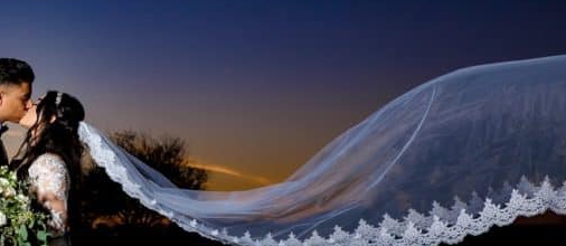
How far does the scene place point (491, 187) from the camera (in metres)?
4.68

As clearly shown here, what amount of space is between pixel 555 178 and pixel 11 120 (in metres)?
2.98

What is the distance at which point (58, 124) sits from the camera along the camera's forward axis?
14.3 ft

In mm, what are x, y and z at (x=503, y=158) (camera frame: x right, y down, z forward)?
(1246, 205, 4756)

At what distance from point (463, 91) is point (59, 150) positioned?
7.97ft

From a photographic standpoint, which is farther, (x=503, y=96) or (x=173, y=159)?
(x=173, y=159)

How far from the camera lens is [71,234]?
442 cm

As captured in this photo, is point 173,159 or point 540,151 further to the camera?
point 173,159

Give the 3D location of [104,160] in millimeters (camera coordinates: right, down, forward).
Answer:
(-1065, 223, 4754)

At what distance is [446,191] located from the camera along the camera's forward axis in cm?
477

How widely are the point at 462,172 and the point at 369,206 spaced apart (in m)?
0.56

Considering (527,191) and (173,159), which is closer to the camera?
(527,191)

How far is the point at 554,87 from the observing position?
191 inches

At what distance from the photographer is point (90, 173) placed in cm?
2042

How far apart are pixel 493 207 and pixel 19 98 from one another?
265 cm

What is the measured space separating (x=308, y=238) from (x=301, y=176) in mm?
549

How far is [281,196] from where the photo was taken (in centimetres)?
516

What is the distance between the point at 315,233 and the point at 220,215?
0.63 metres

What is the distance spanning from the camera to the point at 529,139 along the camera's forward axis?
188 inches

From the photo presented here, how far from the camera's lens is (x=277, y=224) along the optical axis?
16.4ft

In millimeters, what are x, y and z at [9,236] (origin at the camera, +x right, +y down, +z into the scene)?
(-1335, 554, 3829)
